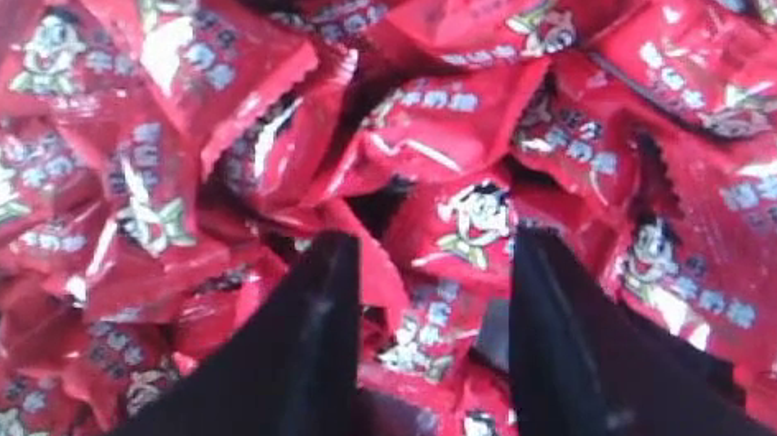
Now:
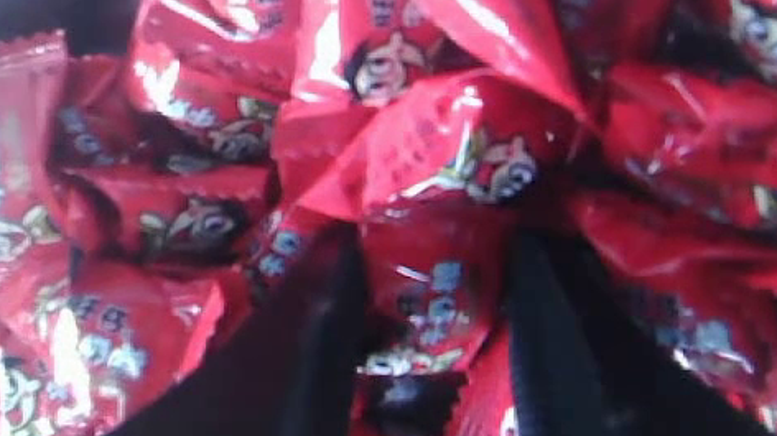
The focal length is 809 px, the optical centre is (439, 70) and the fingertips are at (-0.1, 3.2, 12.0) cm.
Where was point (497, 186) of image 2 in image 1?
[548, 41]
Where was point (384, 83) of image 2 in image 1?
out of view
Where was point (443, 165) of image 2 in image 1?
[517, 13]
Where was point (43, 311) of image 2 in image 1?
[153, 8]
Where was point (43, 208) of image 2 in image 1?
out of view
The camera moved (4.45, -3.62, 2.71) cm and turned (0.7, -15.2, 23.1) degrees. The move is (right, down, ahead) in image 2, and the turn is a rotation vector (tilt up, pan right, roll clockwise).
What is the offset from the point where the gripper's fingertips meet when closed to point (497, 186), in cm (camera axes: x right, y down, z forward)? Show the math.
In image 1: (548, 41)
Lens distortion: small
Without the rotation = (548, 41) rotated by (-0.7, 15.2, -23.1) degrees = (754, -39)
Parallax in x = 754 - 497 = 257 px
Pixels from centre = 754 - 439 = 315 px
Depth = (focal length * move right - pixels from centre * move ahead) / parallax = (809 * 4.45 - 315 * 2.71) / 257 = (3600.05 - 853.65) / 257 = 2746.4 / 257 = 10.7 cm
Right of the camera = (x - centre x) * depth / focal length = (497 - 439) * 10.7 / 809 = 0.8 cm
Down from the camera = (y - centre y) * depth / focal length = (186 - 70) * 10.7 / 809 = 1.5 cm
Offset = (right, down, depth) - fingertips = (0.8, 1.5, 10.7) - (-0.1, 3.2, 12.0) = (0.9, -1.7, -1.3) cm
Between the fingers? no
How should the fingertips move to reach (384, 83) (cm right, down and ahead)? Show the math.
In image 1: out of view, so can't triangulate
Depth ≈ 11.0 cm
Right of the camera = (x - centre x) * depth / focal length = (384 - 439) * 11.0 / 809 = -0.7 cm
Down from the camera = (y - centre y) * depth / focal length = (83 - 70) * 11.0 / 809 = 0.2 cm
Offset = (right, down, depth) - fingertips = (-0.7, 0.2, 11.0) - (-0.1, 3.2, 12.0) = (-0.6, -3.0, -1.0) cm
Between the fingers? no
